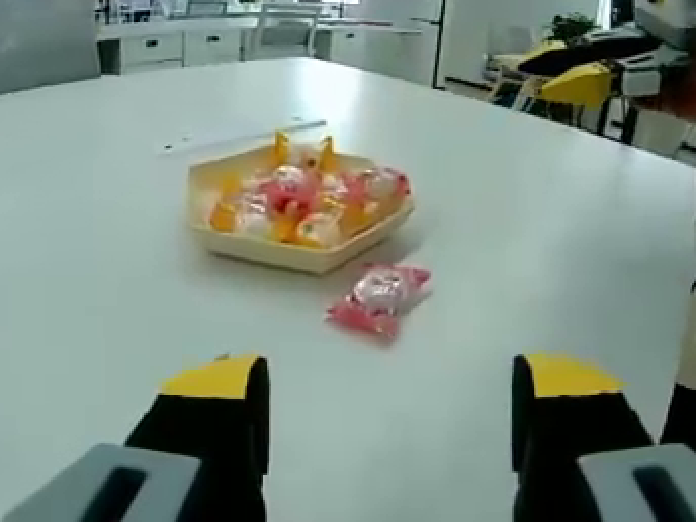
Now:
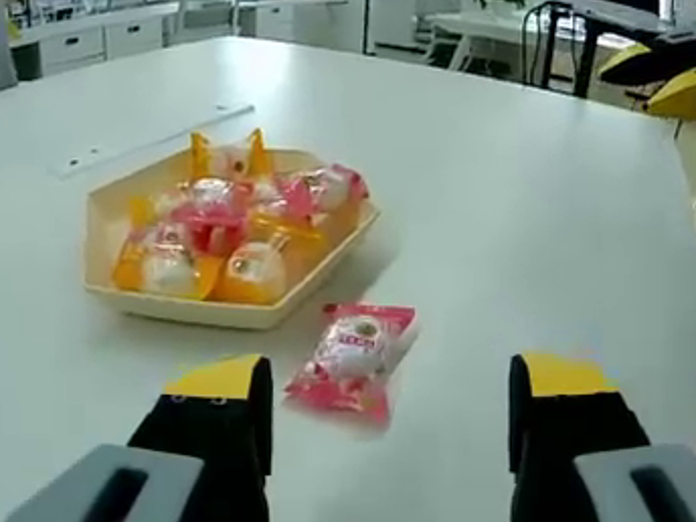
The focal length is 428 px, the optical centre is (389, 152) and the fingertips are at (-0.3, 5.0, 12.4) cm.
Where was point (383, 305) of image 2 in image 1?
[407, 266]
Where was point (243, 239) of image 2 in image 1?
[311, 211]
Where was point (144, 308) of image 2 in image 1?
[230, 247]
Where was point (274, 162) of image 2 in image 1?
[340, 163]
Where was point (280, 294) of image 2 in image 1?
[334, 244]
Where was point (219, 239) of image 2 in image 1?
[293, 209]
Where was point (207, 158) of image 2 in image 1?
[286, 153]
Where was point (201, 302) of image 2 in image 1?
[277, 243]
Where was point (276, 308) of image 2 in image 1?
[330, 252]
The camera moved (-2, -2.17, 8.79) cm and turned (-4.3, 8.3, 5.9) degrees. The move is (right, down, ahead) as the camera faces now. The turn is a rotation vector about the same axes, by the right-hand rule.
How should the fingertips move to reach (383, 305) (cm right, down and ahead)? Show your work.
Same point in image 1: (407, 266)
Lens distortion: small
With the camera's turn undone = (407, 266) rotated by (4.3, -8.3, -5.9) degrees = (355, 233)
Shift in y = 233 − 305 = -72 px
Pixels from centre = 233 − 152 = 81 px
Depth = (focal length × move down − pixels from centre × move ahead) ÷ shift = (428 × (-2.17) − 81 × 8.79) ÷ (-72) = (-928.76 − 711.99) ÷ (-72) = -1640.75 ÷ (-72) = 22.8 cm
Right of the camera ≈ -0.4 cm
Down from the camera ≈ 8.6 cm
Offset = (right, down, depth) − fingertips = (-0.4, 8.6, 22.8) − (-0.3, 5.0, 12.4) = (-0.1, 3.6, 10.4) cm
Between the fingers? no
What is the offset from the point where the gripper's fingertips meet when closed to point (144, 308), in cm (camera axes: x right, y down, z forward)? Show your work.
Same point in image 1: (230, 247)
Lens distortion: too large to triangulate
Depth by eye ≈ 19.2 cm
Right of the camera ≈ -13.2 cm
Down from the camera ≈ 8.4 cm
Offset = (right, down, depth) − fingertips = (-13.2, 8.4, 19.2) − (-0.3, 5.0, 12.4) = (-12.9, 3.4, 6.8) cm
Between the fingers? no
